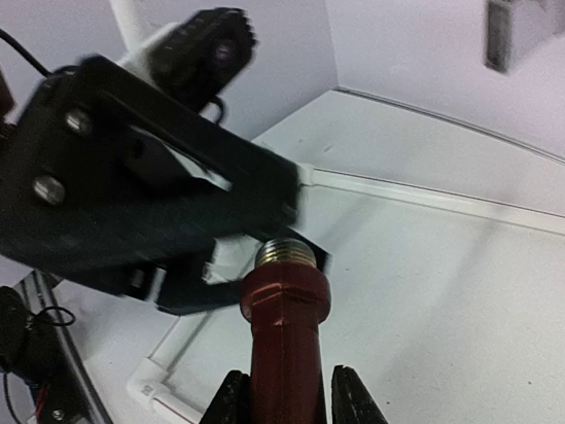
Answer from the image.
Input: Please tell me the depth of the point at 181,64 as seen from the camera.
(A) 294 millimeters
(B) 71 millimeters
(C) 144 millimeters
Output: C
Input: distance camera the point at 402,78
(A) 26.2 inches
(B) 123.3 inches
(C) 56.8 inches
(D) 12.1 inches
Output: A
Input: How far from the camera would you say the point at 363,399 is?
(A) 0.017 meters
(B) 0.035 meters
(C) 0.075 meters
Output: C
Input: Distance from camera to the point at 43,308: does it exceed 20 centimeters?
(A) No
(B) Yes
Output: B
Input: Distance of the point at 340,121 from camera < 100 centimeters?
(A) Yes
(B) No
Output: A
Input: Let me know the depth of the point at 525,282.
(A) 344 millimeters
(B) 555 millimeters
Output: A
